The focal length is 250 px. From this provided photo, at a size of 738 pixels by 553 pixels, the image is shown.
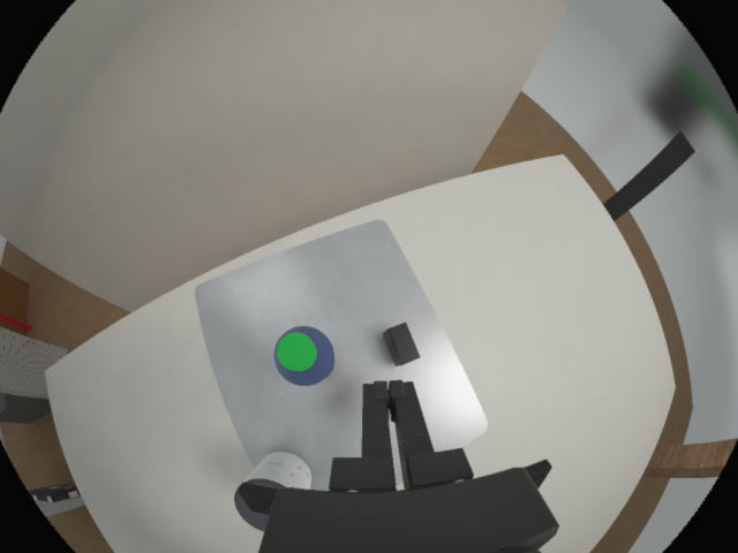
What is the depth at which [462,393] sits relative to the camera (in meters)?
0.33

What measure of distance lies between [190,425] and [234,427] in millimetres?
77

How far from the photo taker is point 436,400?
32.5 centimetres

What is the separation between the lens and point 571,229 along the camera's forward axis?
1.689 feet

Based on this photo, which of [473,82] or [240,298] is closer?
[240,298]

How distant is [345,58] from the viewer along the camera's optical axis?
1.322 feet

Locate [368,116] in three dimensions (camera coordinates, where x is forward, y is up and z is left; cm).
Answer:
(60.2, 44.5, 0.2)

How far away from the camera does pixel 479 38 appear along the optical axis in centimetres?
43.3

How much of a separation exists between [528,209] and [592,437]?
1.852ft

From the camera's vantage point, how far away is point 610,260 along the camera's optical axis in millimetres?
510

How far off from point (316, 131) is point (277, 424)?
0.65 metres

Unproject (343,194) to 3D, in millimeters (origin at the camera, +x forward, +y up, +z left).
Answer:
(881, 302, 95)

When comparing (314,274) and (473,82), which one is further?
(473,82)

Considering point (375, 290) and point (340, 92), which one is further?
point (340, 92)

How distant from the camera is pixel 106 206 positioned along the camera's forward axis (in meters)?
0.35

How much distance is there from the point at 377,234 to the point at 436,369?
0.23 meters

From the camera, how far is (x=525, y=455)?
0.30m

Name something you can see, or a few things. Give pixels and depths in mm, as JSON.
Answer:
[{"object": "bottle", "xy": [303, 356], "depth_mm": 179}, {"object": "can", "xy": [273, 476], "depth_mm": 186}, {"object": "block", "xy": [400, 345], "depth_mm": 311}]
